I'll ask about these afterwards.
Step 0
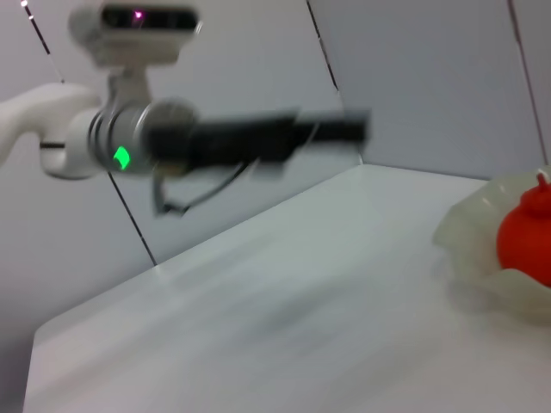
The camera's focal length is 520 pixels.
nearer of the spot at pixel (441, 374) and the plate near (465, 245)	The spot at pixel (441, 374).
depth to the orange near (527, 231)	41 cm.
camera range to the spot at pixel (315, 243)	68 cm.
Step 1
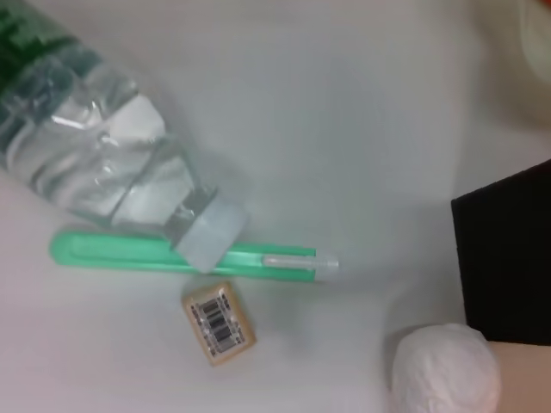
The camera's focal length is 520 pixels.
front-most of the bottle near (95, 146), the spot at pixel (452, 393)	The bottle near (95, 146).
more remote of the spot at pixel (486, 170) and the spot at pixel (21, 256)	The spot at pixel (486, 170).
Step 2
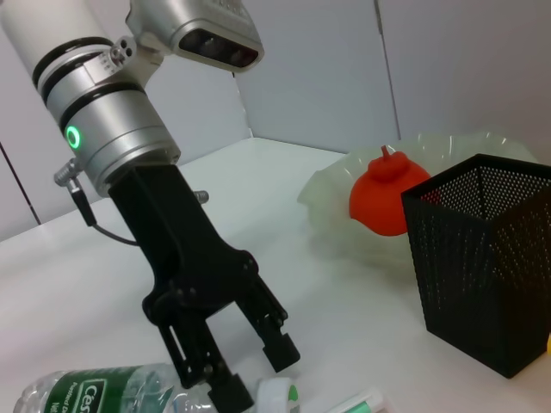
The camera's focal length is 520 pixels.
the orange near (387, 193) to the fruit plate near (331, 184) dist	8 cm.
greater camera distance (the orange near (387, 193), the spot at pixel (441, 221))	The orange near (387, 193).
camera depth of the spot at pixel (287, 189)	70 cm.
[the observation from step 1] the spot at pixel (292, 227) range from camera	25 cm.
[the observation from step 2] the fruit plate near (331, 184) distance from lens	55 cm.
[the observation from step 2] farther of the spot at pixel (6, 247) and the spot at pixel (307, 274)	The spot at pixel (6, 247).
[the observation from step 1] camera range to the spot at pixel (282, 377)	24 cm.
